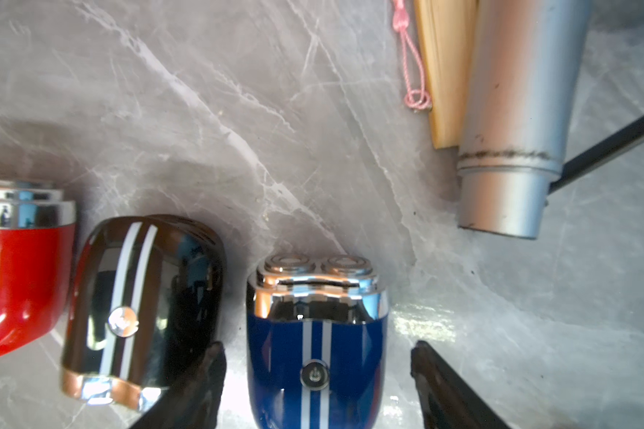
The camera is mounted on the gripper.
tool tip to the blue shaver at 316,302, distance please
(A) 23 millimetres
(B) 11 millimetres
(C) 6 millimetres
(A)
